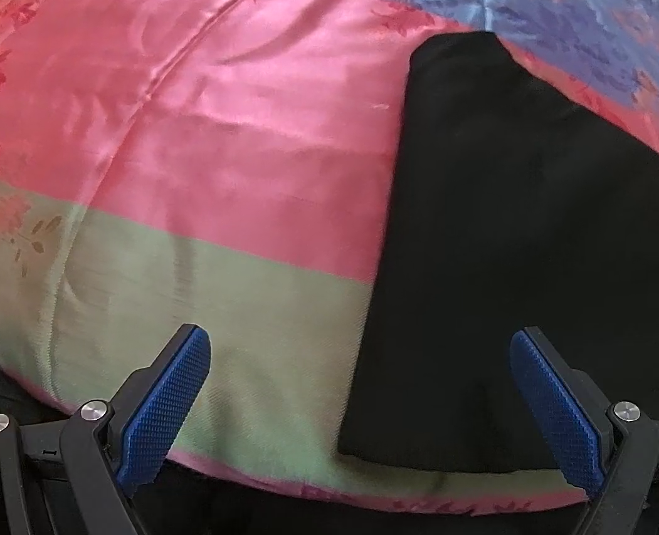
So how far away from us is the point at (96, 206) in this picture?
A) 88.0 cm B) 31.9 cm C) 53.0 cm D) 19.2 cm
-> D
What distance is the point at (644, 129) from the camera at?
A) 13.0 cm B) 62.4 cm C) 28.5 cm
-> C
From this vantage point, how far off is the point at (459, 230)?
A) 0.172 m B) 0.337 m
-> A
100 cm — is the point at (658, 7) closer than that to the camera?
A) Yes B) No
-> A
